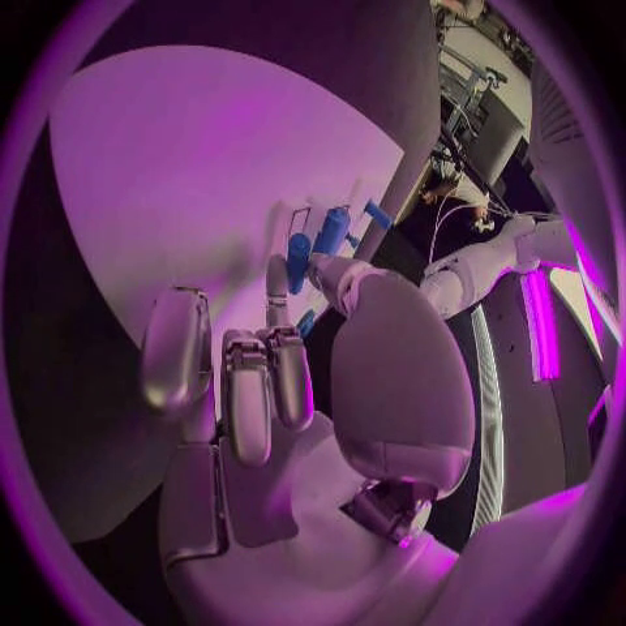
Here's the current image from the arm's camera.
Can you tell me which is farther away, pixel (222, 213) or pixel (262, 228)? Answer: pixel (262, 228)
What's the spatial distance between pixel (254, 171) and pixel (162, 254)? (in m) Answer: 0.059
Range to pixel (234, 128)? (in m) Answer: 0.058
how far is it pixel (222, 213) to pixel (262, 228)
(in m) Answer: 0.035
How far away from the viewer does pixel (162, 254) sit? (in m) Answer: 0.065
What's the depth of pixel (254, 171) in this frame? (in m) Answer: 0.081
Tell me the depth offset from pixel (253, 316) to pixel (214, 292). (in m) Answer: -0.064
